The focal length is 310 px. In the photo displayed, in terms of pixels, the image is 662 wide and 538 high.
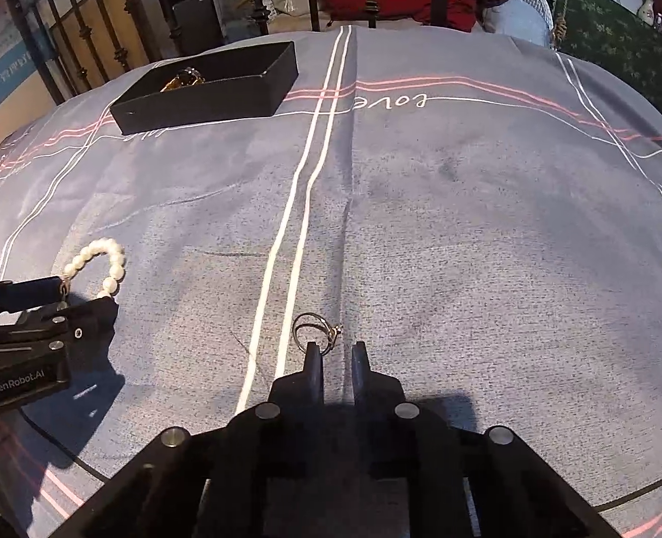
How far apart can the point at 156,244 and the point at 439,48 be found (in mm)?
363

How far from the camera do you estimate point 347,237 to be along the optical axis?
15.8 cm

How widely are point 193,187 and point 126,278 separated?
0.08 meters

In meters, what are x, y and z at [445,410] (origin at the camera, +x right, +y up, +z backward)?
(0.044, -0.055, -0.105)

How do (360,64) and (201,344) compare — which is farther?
(360,64)

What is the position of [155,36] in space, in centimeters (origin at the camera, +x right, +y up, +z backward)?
(-45.8, 60.6, -53.9)

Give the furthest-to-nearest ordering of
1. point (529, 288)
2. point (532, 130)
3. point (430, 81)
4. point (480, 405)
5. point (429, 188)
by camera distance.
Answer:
point (430, 81)
point (532, 130)
point (429, 188)
point (529, 288)
point (480, 405)

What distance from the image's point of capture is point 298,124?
9.25 inches

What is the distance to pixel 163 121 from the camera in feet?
0.86

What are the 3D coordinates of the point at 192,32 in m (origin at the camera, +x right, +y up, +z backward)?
(-0.319, 0.545, -0.506)

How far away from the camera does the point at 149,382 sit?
0.12m

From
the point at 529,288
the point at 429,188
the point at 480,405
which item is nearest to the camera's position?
the point at 480,405

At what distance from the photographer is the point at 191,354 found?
0.13m

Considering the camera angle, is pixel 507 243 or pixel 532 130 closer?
pixel 507 243

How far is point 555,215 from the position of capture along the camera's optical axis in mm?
149

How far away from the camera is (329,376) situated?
120mm

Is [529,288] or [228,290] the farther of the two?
[228,290]

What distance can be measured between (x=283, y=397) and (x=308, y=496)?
0.148 feet

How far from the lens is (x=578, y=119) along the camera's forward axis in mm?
213

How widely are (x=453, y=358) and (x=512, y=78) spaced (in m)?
0.31

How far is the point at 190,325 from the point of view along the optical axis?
0.14 m

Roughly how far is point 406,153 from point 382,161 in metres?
0.02

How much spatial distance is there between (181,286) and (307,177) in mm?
103
